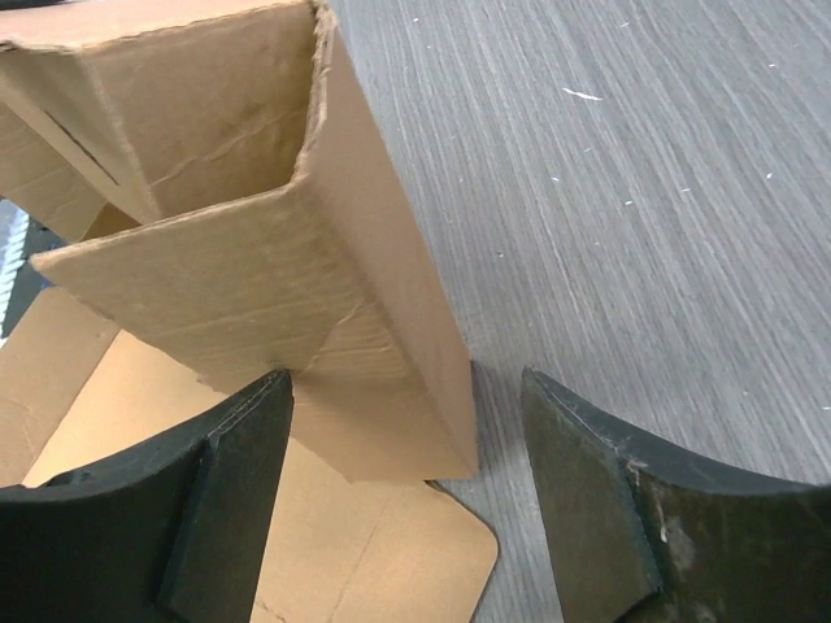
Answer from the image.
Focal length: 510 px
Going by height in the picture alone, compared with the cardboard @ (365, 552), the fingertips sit higher.
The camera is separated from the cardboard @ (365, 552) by 24.4 cm.
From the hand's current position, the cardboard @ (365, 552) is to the left.
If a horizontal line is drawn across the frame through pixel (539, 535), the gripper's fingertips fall above it.
